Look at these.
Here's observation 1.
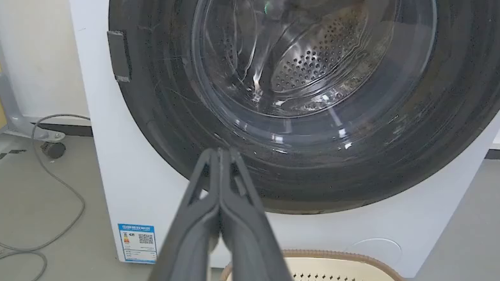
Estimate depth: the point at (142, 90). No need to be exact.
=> 399 millimetres
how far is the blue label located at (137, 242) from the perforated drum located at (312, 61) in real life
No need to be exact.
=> 458 millimetres
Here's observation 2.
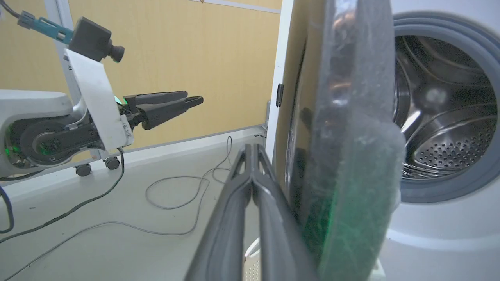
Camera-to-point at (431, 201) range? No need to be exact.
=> 331 millimetres
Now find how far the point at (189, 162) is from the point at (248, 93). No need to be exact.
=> 562 millimetres
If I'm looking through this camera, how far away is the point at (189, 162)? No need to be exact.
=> 1026 millimetres
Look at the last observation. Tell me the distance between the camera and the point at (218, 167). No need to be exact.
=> 1000 millimetres
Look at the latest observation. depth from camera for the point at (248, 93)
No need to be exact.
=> 1238 millimetres
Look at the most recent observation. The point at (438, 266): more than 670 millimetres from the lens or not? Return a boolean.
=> false
